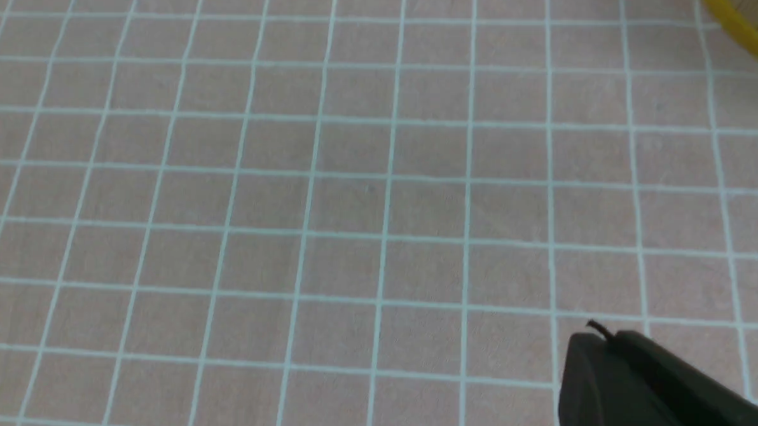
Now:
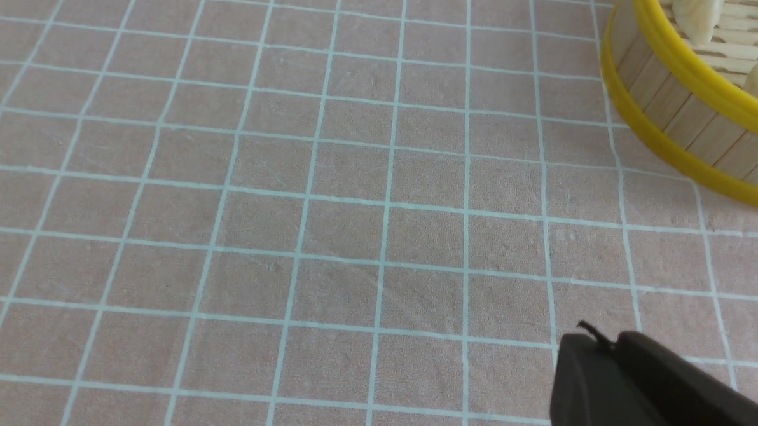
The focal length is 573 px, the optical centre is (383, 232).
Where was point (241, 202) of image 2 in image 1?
[334, 131]
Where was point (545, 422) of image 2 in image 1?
[630, 319]
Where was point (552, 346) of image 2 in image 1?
[637, 249]
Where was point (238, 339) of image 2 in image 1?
[343, 253]
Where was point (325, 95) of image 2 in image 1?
[404, 19]
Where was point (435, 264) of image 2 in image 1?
[520, 178]
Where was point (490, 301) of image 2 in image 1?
[575, 210]
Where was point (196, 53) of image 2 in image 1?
out of view
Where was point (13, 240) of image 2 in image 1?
[144, 175]
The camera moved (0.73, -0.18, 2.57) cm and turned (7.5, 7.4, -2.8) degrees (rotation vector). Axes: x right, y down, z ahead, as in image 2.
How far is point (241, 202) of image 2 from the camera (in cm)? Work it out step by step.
Same point in image 1: (334, 131)
Lens distortion: small
With the camera's turn undone = (334, 131) rotated by (-7.5, -7.4, 2.8) degrees = (263, 202)
Shift in x = 263 − 241 = 22 px
Pixels from centre = 263 − 383 = -120 px
Depth = (focal length × move right − pixels from centre × move ahead) ÷ shift = (573 × 0.73 − (-120) × 2.57) ÷ 22 = (418.29 − (-308.4)) ÷ 22 = 726.69 ÷ 22 = 33.0 cm
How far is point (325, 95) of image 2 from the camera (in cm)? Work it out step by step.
Same point in image 1: (404, 19)
Lens distortion: small
With the camera's turn undone = (404, 19) rotated by (-7.5, -7.4, 2.8) degrees = (339, 100)
Shift in x = 339 − 325 = 14 px
Pixels from centre = 339 − 383 = -44 px
Depth = (focal length × move right − pixels from centre × move ahead) ÷ shift = (573 × 0.73 − (-44) × 2.57) ÷ 14 = (418.29 − (-113.08)) ÷ 14 = 531.37 ÷ 14 = 38.0 cm
